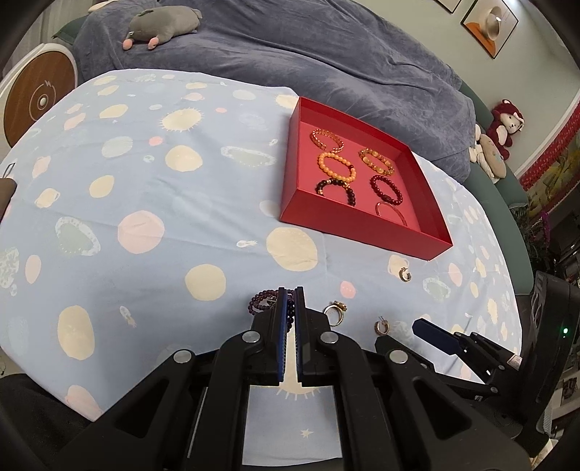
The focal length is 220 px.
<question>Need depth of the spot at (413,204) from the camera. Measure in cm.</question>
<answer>It's roughly 36 cm from the lens.</answer>
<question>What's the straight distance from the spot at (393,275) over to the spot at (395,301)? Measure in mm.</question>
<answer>About 36 mm.</answer>
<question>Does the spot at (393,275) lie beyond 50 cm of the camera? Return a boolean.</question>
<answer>false</answer>
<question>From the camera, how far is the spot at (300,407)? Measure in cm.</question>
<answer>Roughly 15 cm.</answer>
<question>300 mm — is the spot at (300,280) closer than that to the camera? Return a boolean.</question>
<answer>true</answer>
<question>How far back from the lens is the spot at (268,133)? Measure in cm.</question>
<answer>About 32 cm from the camera.</answer>
